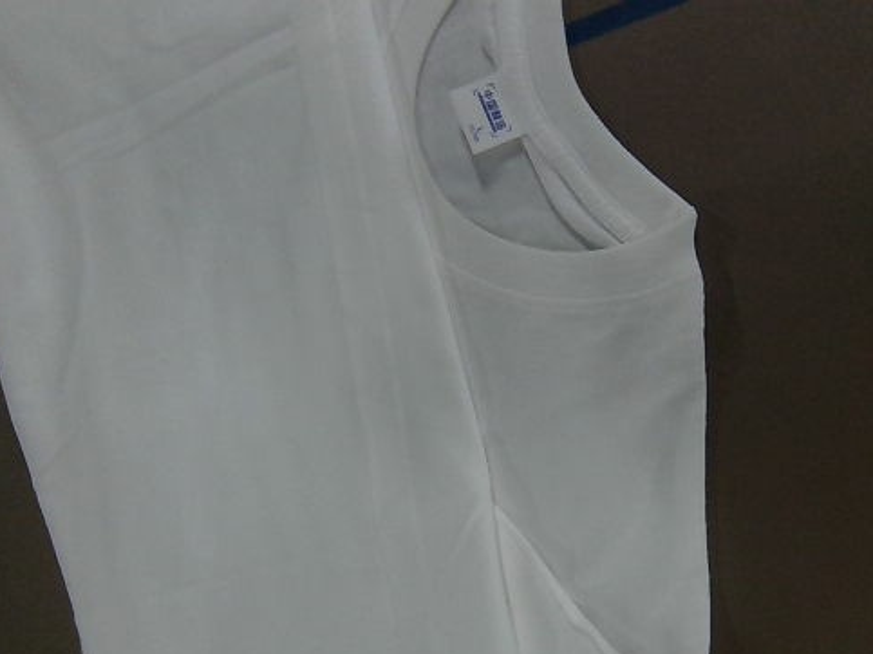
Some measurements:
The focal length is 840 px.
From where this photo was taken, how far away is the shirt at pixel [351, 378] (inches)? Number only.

15.0

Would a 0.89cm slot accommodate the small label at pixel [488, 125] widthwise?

No

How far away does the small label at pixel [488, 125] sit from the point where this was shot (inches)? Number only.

14.0

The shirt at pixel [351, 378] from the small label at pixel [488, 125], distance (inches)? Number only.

5.0

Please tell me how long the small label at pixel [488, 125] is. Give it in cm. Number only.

3.0

